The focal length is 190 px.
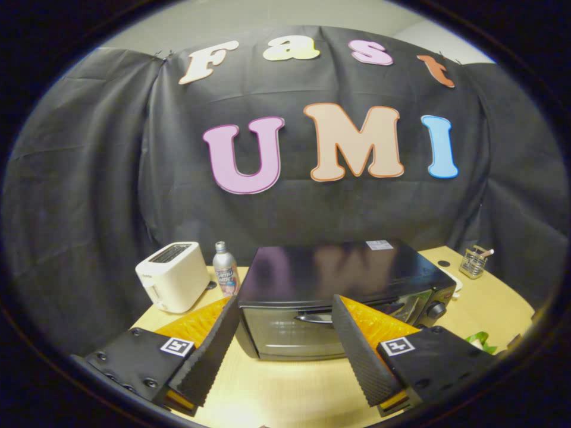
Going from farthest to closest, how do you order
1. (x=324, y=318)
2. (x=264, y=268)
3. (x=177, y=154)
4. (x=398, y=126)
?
(x=177, y=154) > (x=398, y=126) > (x=264, y=268) > (x=324, y=318)

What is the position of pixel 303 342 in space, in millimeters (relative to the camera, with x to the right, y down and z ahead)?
(26, 219, 229)

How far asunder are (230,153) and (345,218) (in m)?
0.490

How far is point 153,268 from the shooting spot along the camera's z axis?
1.230ft

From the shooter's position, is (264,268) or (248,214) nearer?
(264,268)

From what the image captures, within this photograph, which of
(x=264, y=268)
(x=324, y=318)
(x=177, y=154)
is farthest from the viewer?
(x=177, y=154)

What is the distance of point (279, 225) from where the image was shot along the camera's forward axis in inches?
27.52

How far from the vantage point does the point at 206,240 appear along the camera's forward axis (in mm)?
733

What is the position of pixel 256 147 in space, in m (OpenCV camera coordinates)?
(-0.103, -0.267, 0.638)

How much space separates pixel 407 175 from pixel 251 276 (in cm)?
65.5

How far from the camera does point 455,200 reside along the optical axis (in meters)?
0.596

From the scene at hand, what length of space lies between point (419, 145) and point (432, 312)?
667mm

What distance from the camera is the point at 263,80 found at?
1.848ft

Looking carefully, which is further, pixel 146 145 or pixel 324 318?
pixel 146 145

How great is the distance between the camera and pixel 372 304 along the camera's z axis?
0.653ft

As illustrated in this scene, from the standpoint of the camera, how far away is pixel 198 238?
0.731 meters

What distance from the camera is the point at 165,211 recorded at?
708 millimetres

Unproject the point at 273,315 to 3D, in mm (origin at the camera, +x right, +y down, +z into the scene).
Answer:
(-16, 143, 210)

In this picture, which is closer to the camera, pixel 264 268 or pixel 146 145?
pixel 264 268

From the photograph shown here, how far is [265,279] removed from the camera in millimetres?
280

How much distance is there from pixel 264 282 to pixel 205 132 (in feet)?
2.158

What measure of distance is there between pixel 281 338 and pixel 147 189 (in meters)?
0.815

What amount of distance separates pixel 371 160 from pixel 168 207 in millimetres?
805
